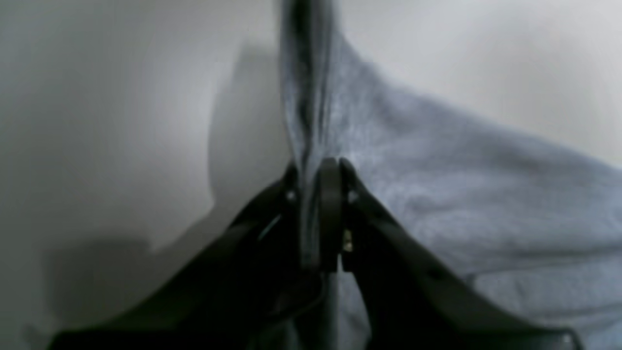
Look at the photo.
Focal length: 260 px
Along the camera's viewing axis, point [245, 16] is 160 mm out.
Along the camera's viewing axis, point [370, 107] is 149 mm out.
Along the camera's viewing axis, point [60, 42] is 144 mm out.
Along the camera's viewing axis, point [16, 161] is 137 mm out.
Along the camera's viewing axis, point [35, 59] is 142 mm out.
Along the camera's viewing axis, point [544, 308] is 154 mm out.
